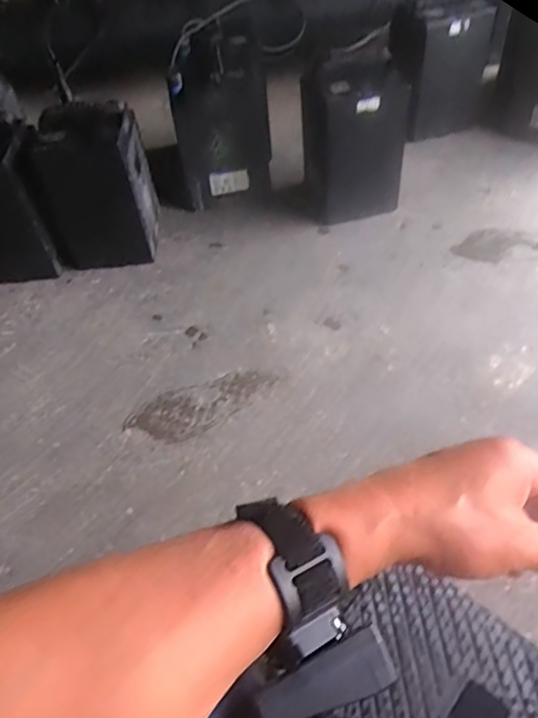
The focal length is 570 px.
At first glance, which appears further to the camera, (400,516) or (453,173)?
(453,173)

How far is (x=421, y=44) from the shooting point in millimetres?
1107

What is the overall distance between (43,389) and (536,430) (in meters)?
0.76

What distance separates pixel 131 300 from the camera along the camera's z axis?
102.5cm

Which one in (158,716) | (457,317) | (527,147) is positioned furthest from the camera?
(527,147)

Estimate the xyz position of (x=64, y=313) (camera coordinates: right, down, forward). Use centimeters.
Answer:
(-36.6, -8.2, 101.4)

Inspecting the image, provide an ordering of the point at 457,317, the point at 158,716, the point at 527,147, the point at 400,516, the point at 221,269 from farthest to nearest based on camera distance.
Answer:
1. the point at 527,147
2. the point at 221,269
3. the point at 457,317
4. the point at 400,516
5. the point at 158,716

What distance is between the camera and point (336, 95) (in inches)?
37.29

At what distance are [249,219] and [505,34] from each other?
0.75 metres

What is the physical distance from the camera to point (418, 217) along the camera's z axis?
1.11m

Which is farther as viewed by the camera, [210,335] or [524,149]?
[524,149]

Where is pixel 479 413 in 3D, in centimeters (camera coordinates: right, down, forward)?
(30.8, 7.9, 83.3)

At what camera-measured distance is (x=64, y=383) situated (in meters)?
0.93

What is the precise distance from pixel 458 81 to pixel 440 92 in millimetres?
44

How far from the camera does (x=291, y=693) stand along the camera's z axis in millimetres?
262

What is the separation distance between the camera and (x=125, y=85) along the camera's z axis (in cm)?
135.1

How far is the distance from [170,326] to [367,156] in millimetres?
471

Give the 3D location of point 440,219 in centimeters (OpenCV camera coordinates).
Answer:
(33.4, -27.0, 110.4)

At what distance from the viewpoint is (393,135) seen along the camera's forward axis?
1.00 m

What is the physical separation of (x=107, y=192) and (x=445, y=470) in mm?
928

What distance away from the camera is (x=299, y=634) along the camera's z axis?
269mm

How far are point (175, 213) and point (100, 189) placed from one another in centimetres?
18.0

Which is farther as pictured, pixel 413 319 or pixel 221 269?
pixel 221 269
